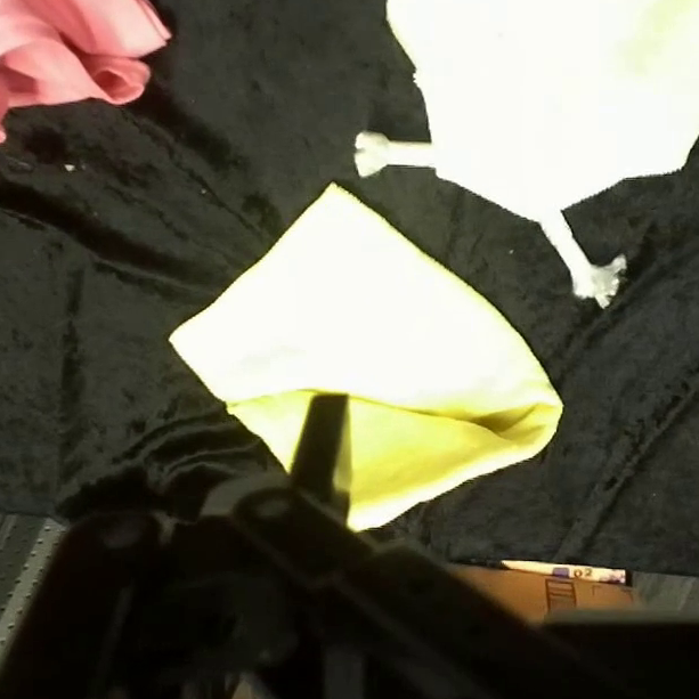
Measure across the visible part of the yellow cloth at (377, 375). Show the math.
Physical size ≈ 18.2 cm
Edge pixels: (266, 256), (473, 478)
Apparent size = √((473 − 266)² + (478 − 256)²) = 304 px
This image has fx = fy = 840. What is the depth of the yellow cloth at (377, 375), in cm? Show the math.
Distance from the camera = focal length × physical size / apparent size = 840 × 18.2 / 304 = 50.3 cm
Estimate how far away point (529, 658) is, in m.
0.078
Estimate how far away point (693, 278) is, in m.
0.482
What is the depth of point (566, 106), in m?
0.356
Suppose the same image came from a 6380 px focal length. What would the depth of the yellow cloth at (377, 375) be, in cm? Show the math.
Distance from the camera = focal length × physical size / apparent size = 6380 × 18.2 / 304 = 382.0 cm
